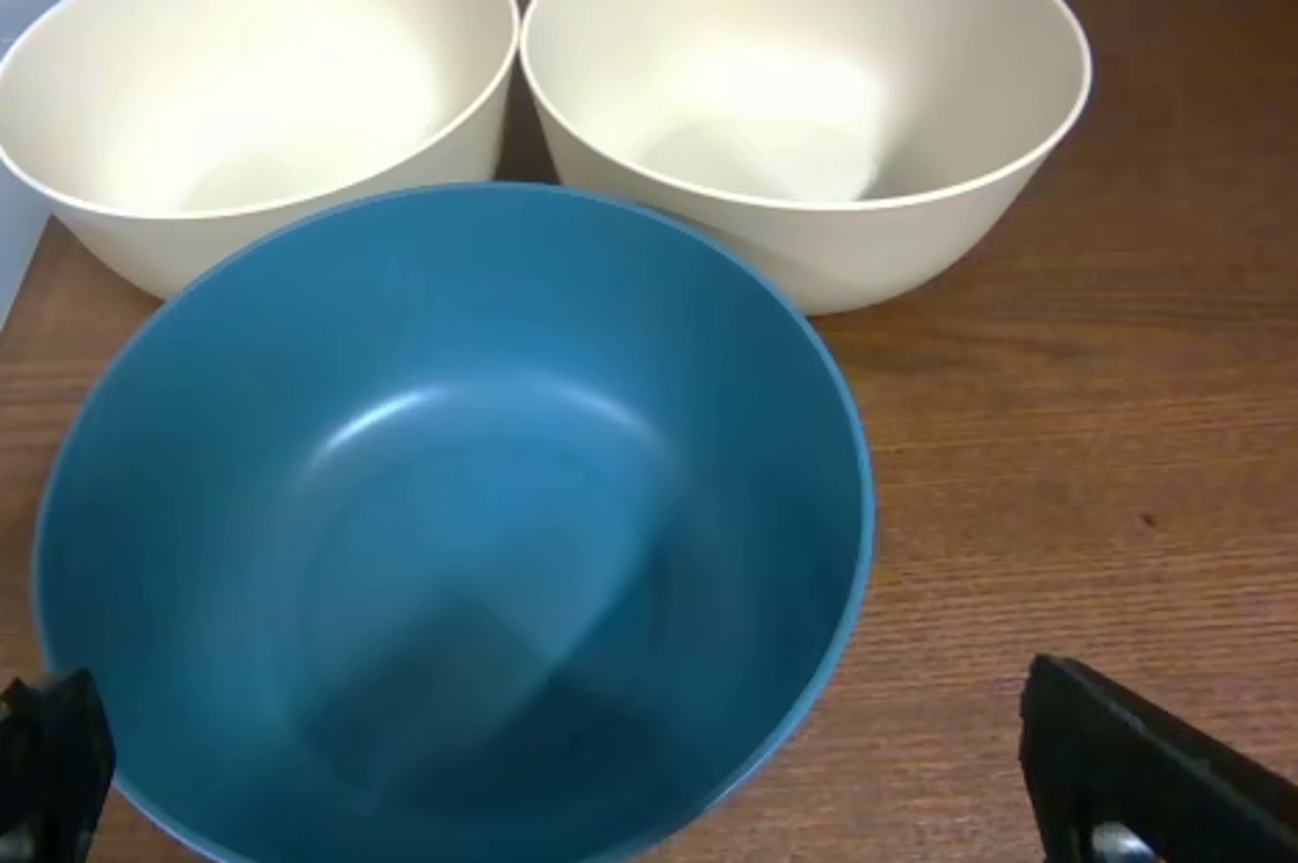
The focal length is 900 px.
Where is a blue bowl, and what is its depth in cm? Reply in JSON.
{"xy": [452, 515], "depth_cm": 24.4}
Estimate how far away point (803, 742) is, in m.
0.209
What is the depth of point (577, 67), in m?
0.313
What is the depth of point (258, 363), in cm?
23.2
